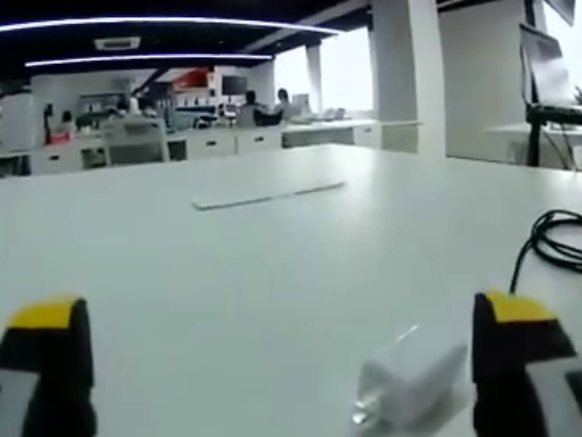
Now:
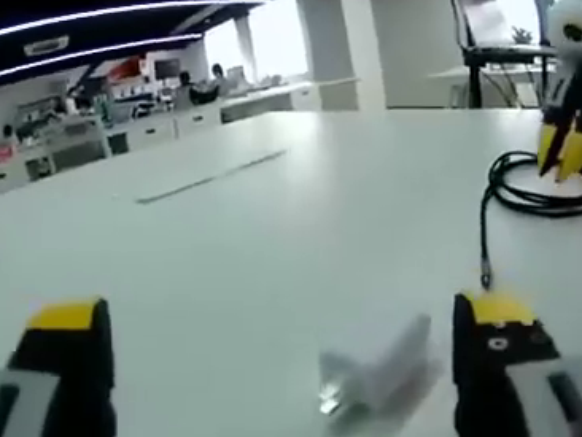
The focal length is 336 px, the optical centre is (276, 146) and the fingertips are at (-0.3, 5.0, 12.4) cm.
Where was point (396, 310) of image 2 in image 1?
[434, 337]
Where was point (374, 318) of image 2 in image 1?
[415, 341]
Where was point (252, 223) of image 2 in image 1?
[306, 245]
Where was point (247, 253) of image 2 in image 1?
[298, 272]
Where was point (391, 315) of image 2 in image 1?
[429, 341]
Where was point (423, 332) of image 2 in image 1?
[457, 362]
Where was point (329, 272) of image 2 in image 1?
[375, 300]
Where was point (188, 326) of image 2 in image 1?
[230, 330]
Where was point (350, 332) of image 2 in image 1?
[392, 350]
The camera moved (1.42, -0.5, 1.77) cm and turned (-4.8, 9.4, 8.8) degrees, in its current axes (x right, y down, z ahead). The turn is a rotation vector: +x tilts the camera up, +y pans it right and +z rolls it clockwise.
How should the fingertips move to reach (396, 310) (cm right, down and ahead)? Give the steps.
In image 1: (434, 337)
Lens distortion: too large to triangulate
Depth ≈ 13.8 cm
Right of the camera ≈ 5.7 cm
Down from the camera ≈ 7.8 cm
Offset = (right, down, depth) − fingertips = (5.7, 7.8, 13.8) − (-0.3, 5.0, 12.4) = (6.0, 2.8, 1.4) cm
Between the fingers? no
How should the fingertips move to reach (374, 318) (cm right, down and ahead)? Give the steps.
In image 1: (415, 341)
Lens distortion: too large to triangulate
Depth ≈ 13.8 cm
Right of the camera ≈ 4.6 cm
Down from the camera ≈ 8.1 cm
Offset = (right, down, depth) − fingertips = (4.6, 8.1, 13.8) − (-0.3, 5.0, 12.4) = (4.9, 3.1, 1.4) cm
Between the fingers? no
